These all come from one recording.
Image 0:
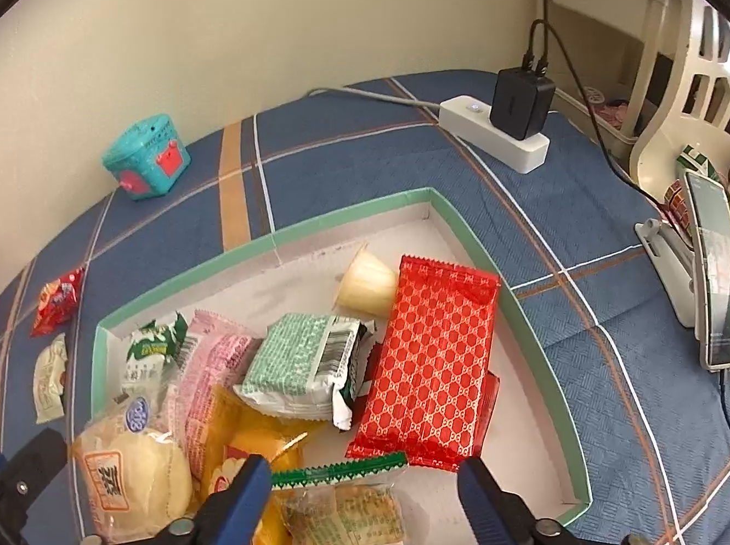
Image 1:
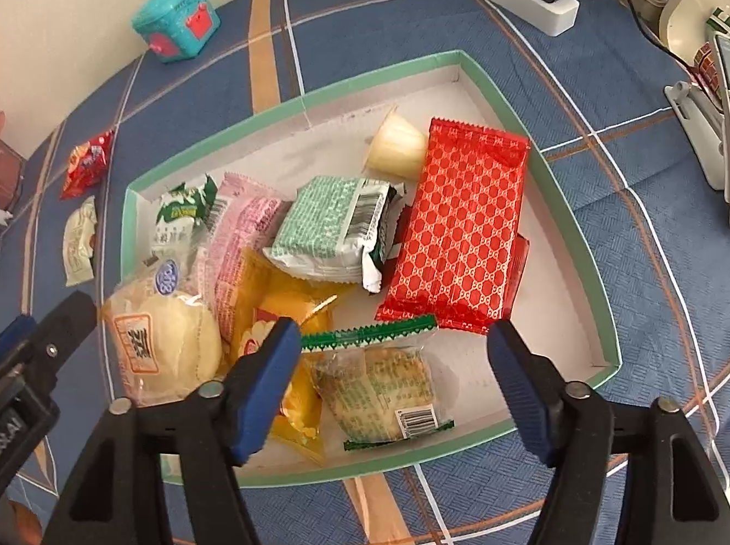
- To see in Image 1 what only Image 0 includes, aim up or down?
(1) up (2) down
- 1
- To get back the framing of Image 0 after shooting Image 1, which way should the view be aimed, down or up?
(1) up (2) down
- 1
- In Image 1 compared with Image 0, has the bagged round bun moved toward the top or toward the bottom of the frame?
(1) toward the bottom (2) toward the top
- 2
